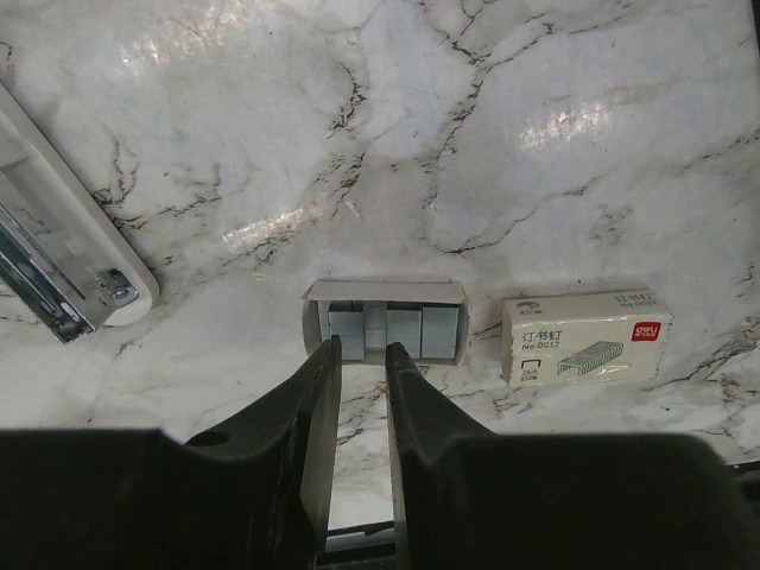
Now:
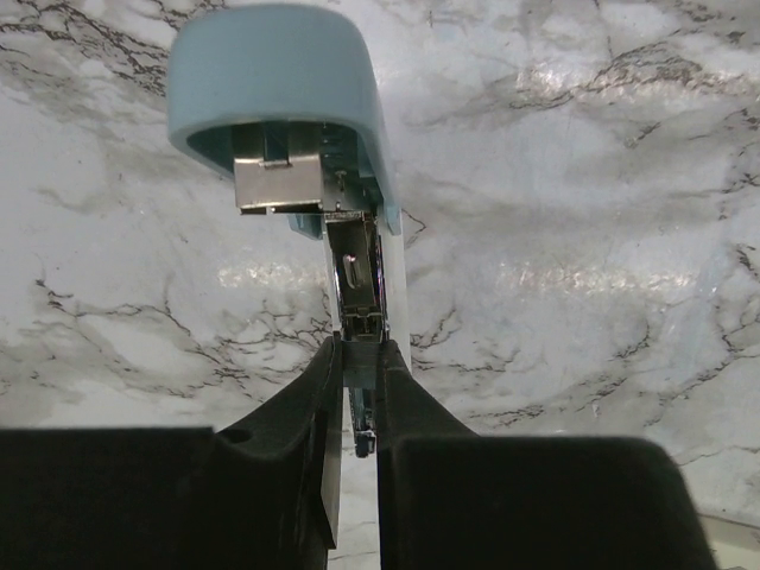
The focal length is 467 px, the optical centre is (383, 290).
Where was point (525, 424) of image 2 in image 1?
[285, 253]
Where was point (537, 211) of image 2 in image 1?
out of view
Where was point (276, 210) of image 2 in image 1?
moved
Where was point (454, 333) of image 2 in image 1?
[137, 171]
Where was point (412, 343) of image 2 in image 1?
[104, 202]
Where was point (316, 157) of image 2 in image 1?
out of view
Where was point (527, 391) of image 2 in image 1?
[261, 212]
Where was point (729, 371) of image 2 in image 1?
[489, 92]
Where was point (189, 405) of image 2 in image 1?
out of view
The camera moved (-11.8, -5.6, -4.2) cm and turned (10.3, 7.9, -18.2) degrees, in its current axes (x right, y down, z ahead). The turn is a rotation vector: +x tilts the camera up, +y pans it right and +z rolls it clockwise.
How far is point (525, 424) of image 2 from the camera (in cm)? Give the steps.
In image 1: (285, 253)
Lens distortion: small
Without the rotation = (285, 253) rotated by (-10.3, -7.9, 18.2) degrees = (221, 296)
Shift in x = 221 − 525 = -304 px
Pixels from centre = 221 − 383 = -162 px
Depth = (focal length × move right − pixels from centre × move ahead) / shift = (467 × (-11.8) − (-162) × (-4.2)) / (-304) = (-5510.6 − 680.4) / (-304) = -6191 / (-304) = 20.4 cm
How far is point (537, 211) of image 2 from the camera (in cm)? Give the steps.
In image 1: out of view, so can't triangulate
Estimated depth ≈ 17.0 cm
